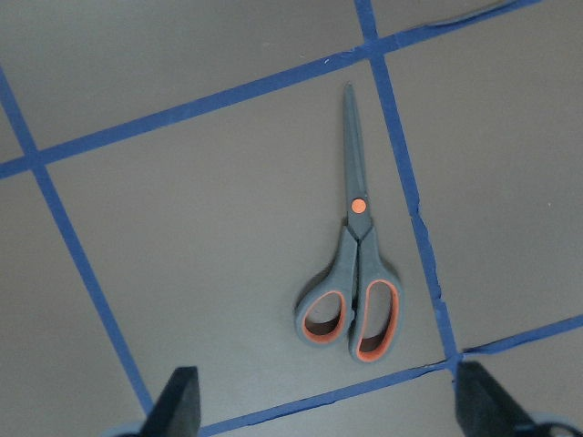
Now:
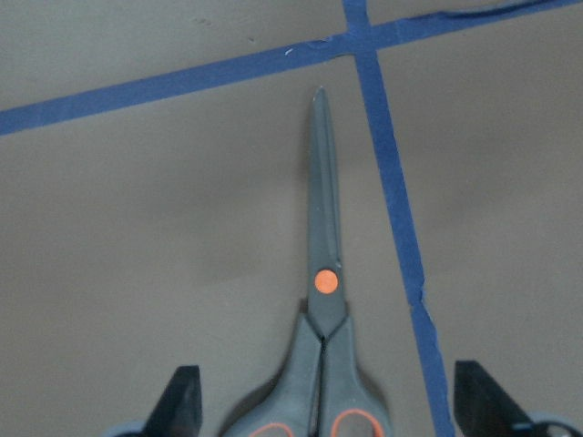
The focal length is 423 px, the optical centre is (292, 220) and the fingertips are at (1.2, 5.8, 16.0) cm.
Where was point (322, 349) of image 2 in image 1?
[358, 246]
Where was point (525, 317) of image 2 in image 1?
[484, 218]
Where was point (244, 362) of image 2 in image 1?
[310, 258]
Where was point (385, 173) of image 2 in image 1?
[392, 135]
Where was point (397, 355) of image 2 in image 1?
[404, 246]
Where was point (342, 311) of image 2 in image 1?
[369, 223]
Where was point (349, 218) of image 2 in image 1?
[370, 165]
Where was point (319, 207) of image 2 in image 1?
[351, 160]
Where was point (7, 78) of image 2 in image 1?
[147, 94]
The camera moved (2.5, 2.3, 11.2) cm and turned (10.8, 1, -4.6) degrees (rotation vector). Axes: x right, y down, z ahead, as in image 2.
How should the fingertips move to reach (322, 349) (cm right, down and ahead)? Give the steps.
Same point in image 1: (358, 246)
Lens distortion: small
With the camera's turn undone = (358, 246) rotated by (-10.8, -1, 4.6) degrees = (347, 333)
Disparity in x = 347 − 322 = 25 px
Pixels from centre = 347 − 292 = 55 px
Depth = (focal length × move right − pixels from centre × move ahead) / disparity = (423 × 2.5 − 55 × 11.2) / 25 = (1057.5 − 616) / 25 = 441.5 / 25 = 17.7 cm
Right of the camera = (x − centre x) × depth / focal length = (322 − 292) × 17.7 / 423 = 1.3 cm
Down from the camera = (y − centre y) × depth / focal length = (349 − 220) × 17.7 / 423 = 5.4 cm
Offset = (right, down, depth) − fingertips = (1.3, 5.4, 17.7) − (1.2, 5.8, 16.0) = (0.1, -0.4, 1.7) cm
Would the fingertips close on that exact spot? no
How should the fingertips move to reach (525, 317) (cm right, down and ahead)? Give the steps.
Same point in image 1: (484, 218)
Lens distortion: small
With the camera's turn undone = (484, 218) rotated by (-10.8, -1, 4.6) degrees = (475, 314)
Disparity in x = 475 − 525 = -50 px
Pixels from centre = 475 − 292 = 183 px
Depth = (focal length × move right − pixels from centre × move ahead) / disparity = (423 × 2.5 − 183 × 11.2) / (-50) = (1057.5 − 2049.6) / (-50) = -992.1 / (-50) = 19.8 cm
Right of the camera = (x − centre x) × depth / focal length = (525 − 292) × 19.8 / 423 = 10.9 cm
Down from the camera = (y − centre y) × depth / focal length = (317 − 220) × 19.8 / 423 = 4.5 cm
Offset = (right, down, depth) − fingertips = (10.9, 4.5, 19.8) − (1.2, 5.8, 16.0) = (9.7, -1.3, 3.8) cm
Would the fingertips close on that exact spot? no
